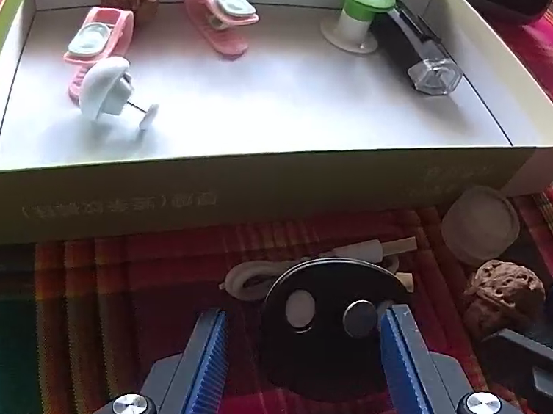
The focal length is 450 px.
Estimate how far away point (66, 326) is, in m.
0.116
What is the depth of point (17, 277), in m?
0.119
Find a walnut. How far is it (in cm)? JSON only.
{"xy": [504, 295], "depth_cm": 13.1}
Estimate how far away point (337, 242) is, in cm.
15.7
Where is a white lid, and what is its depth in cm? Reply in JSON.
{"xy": [480, 222], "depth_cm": 15.9}
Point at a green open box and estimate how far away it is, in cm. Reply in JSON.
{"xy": [128, 203], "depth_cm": 12.3}
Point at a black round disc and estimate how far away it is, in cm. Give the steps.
Location: (330, 324)
Edges: (309, 399), (346, 258)
Apparent size = √((346 - 309)² + (399 - 258)²) = 146 px
Actual size ≈ 4.0 cm
Distance from the camera = focal length · actual size / apparent size = 450 · 4.0 / 146 = 12.3 cm
